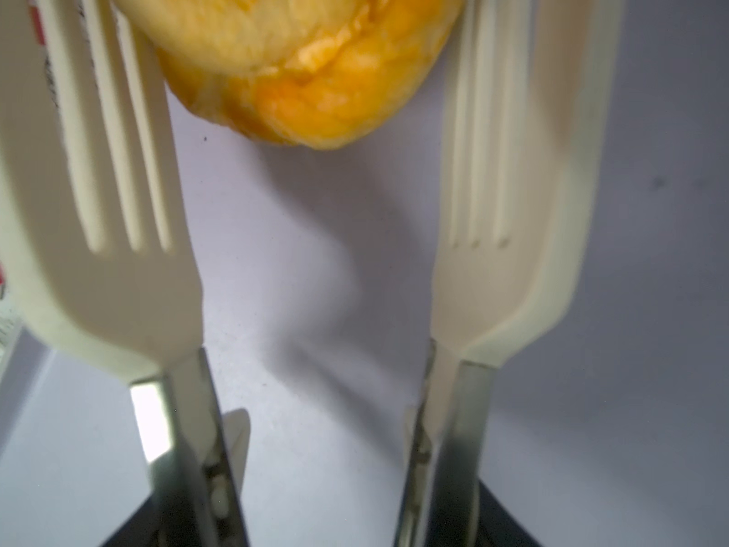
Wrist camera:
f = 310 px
The camera sees the bread at pixel [307, 69] at a depth of 5.4 centimeters.
The spot at [57, 498] appears at a camera distance of 12.2 centimeters.
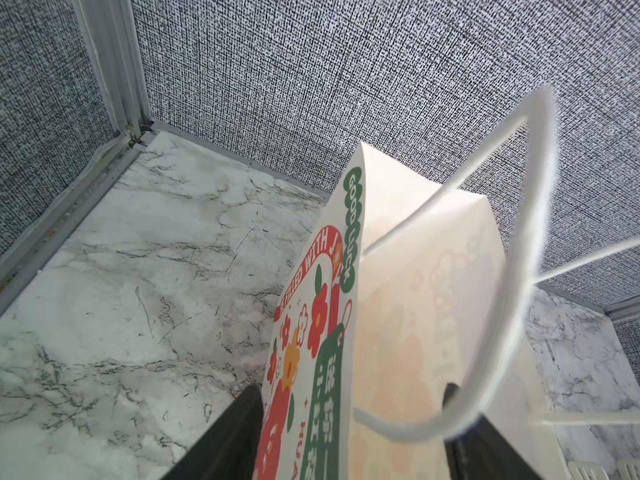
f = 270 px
The camera sees the spot at [67, 49] at a depth of 35.0 centimeters.
The spot at [456, 39] appears at a camera distance of 32.2 centimeters.
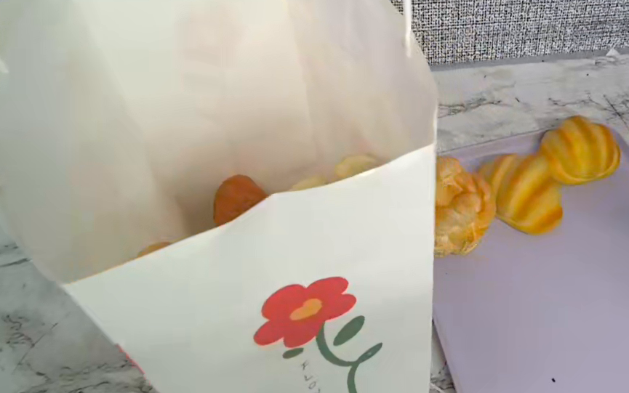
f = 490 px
The camera sees the paper bag at pixel [246, 327] at a depth of 18.5 centimeters.
The spot at [343, 262] appears at a camera distance of 18.1 centimeters.
